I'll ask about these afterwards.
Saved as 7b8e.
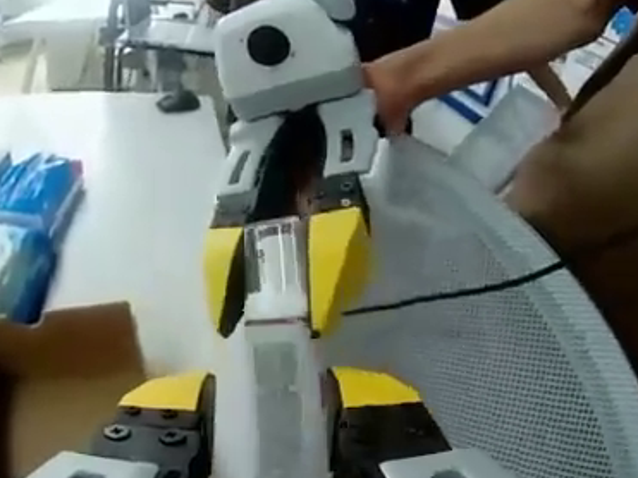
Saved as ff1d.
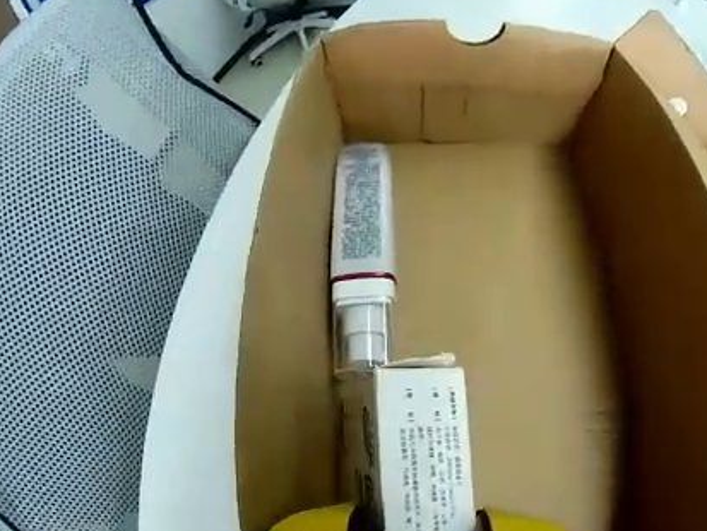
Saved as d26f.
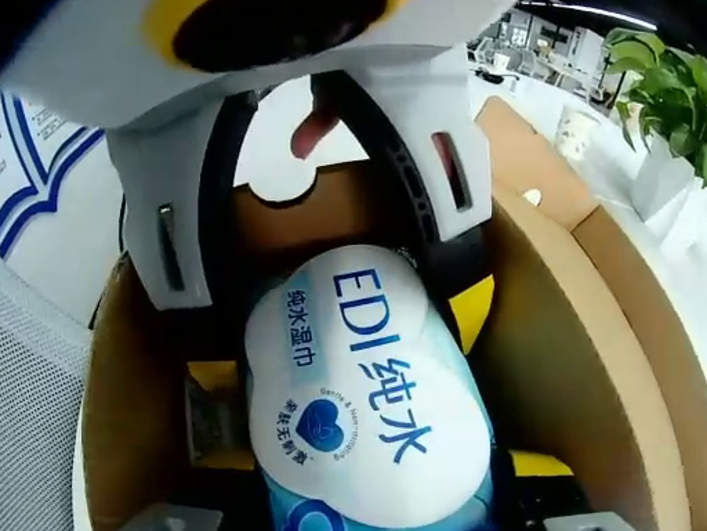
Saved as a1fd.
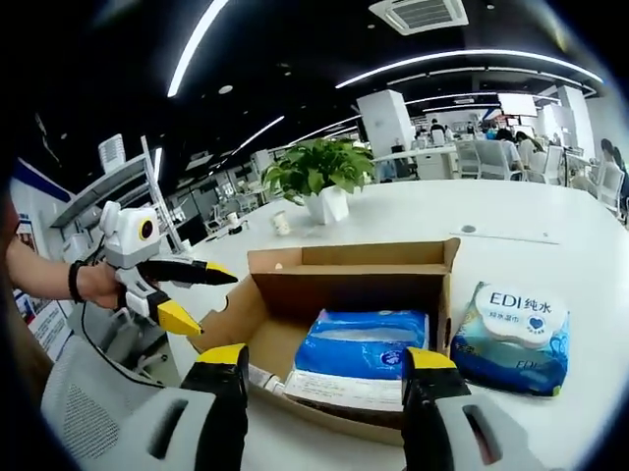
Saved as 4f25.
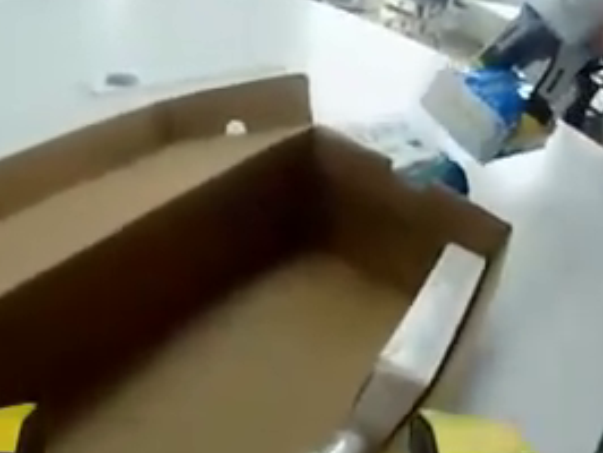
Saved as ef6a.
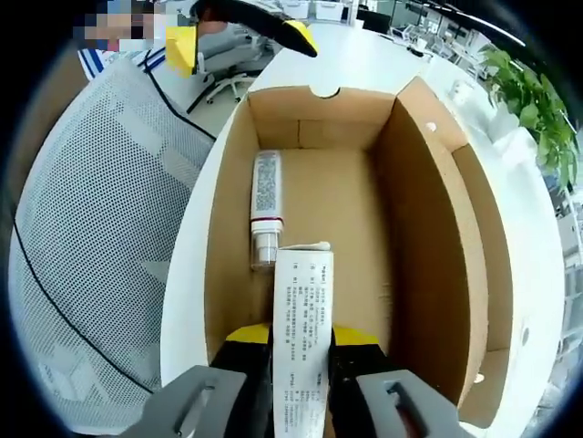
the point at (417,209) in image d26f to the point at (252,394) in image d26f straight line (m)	0.077
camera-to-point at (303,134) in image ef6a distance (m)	0.192
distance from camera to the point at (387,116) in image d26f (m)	0.068
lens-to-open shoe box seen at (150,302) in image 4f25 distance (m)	0.247
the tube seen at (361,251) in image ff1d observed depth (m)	0.158
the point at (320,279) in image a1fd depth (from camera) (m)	0.265
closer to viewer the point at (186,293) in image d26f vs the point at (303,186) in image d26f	point at (186,293) in image d26f
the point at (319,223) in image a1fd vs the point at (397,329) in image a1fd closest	point at (397,329) in image a1fd
